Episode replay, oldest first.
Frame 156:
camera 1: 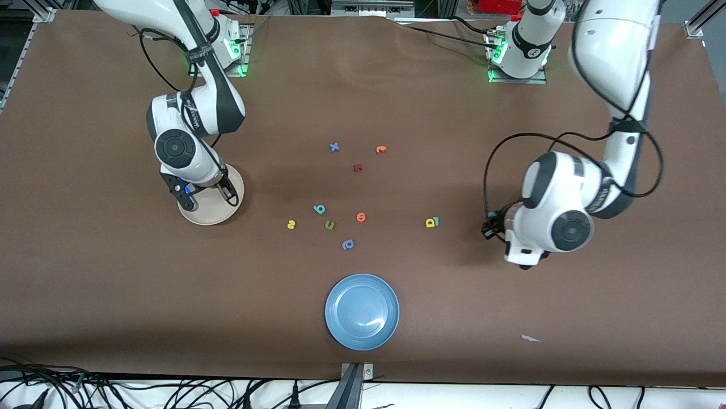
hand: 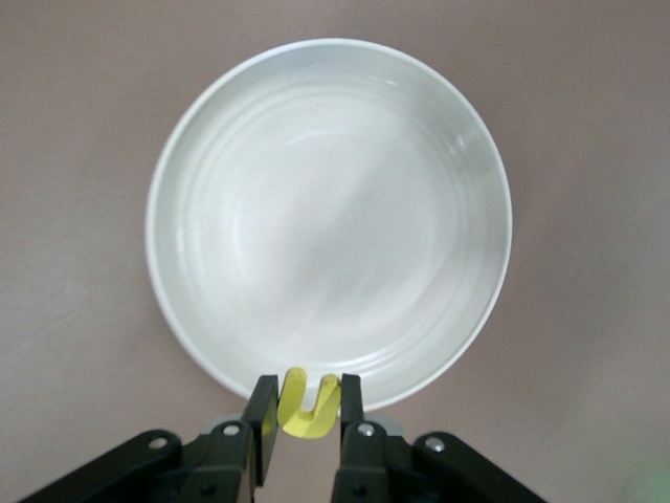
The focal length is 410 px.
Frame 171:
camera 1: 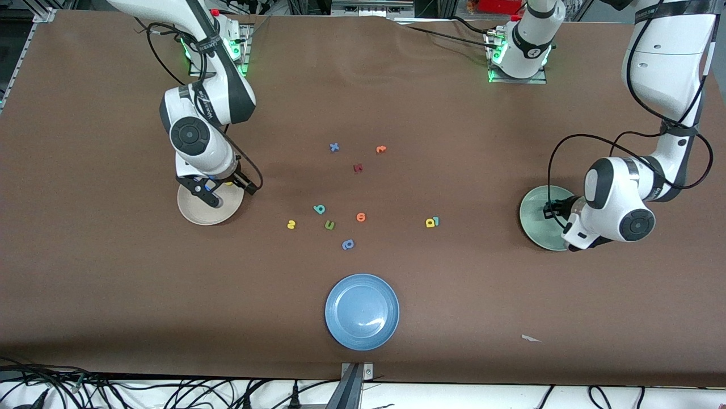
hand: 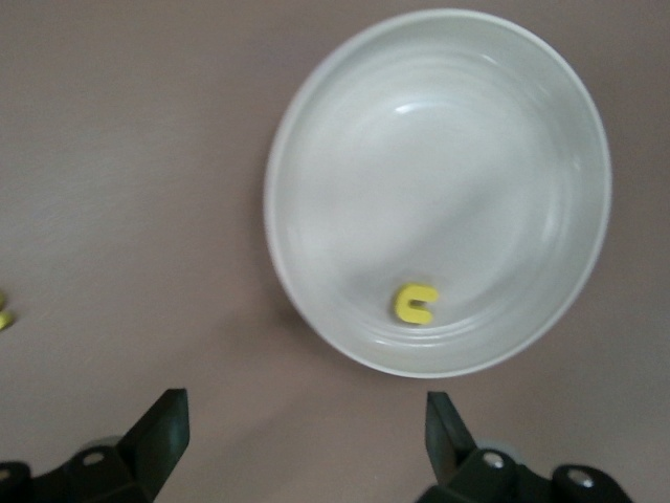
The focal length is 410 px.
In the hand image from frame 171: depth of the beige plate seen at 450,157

about 23.8 cm

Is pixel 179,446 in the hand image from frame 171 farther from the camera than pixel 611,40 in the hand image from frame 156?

no

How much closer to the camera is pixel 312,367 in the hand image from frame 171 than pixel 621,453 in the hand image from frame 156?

6.1 cm

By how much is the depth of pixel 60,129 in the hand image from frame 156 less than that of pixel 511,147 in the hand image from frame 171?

4.0 cm

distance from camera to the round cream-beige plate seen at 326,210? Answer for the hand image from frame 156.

about 23.2 cm

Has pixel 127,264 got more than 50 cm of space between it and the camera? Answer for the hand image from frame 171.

no

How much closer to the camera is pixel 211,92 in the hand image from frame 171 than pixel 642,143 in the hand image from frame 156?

6.5 cm

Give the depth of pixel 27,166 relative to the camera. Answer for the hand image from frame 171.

about 21.0 cm

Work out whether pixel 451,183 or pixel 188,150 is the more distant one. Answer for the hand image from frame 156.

pixel 451,183

